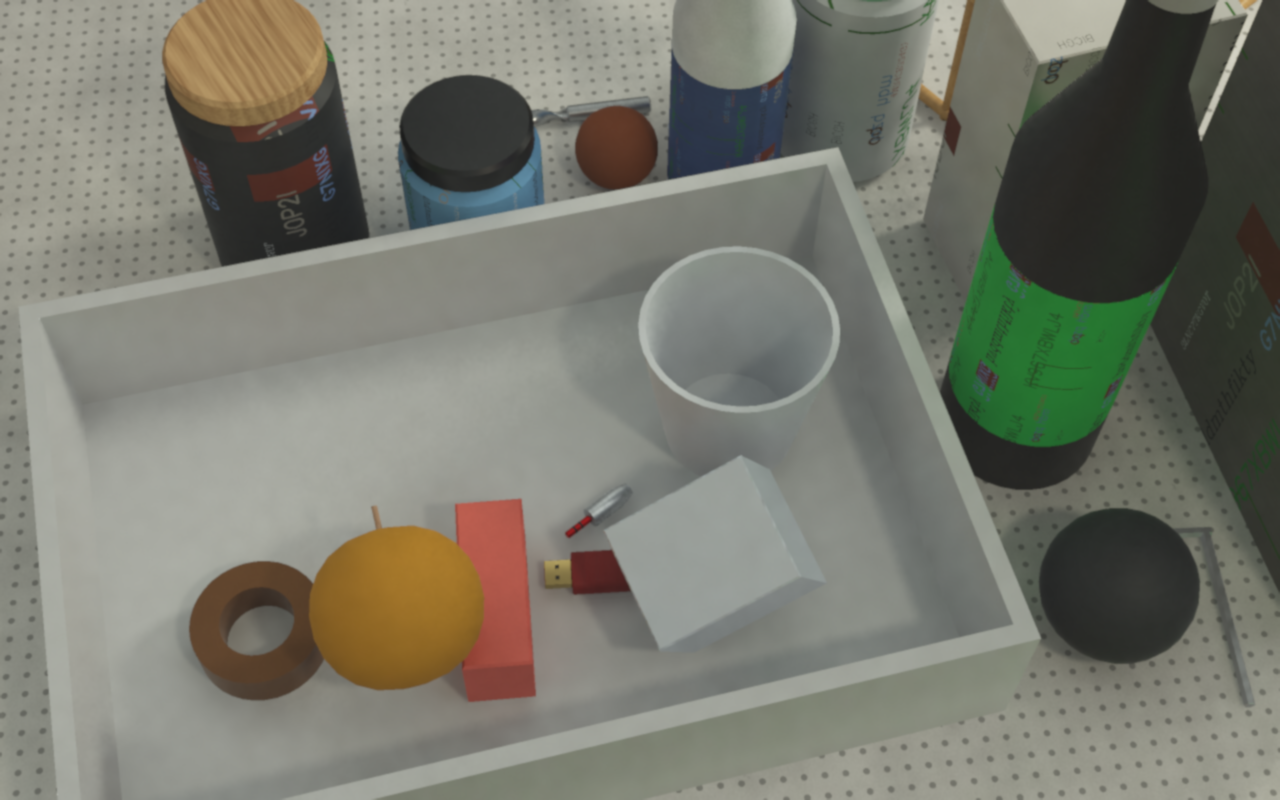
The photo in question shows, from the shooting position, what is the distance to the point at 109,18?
3.129 feet

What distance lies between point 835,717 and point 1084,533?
0.13 m

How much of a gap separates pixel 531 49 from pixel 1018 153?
36.5 cm

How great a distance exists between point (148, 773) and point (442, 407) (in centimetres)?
21.3

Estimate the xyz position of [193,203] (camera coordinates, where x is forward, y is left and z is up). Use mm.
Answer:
(885, 230, 101)

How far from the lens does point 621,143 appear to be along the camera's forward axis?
85.8 cm

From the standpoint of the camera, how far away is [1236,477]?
0.79 metres

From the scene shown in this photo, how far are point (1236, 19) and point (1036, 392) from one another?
178 millimetres

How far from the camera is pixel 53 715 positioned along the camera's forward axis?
65.7 centimetres

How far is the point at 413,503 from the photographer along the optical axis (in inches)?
31.07

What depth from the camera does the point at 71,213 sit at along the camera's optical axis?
0.88 meters

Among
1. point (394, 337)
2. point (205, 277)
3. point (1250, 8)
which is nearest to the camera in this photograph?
point (205, 277)

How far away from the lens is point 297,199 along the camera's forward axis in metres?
0.78

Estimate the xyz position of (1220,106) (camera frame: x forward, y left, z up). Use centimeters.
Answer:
(73.9, -25.0, 12.6)

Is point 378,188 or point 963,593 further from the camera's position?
point 378,188

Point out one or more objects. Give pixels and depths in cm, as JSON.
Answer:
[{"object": "block", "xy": [504, 600], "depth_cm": 72.3}, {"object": "box", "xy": [714, 556], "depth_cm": 70.0}]

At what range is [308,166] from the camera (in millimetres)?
771
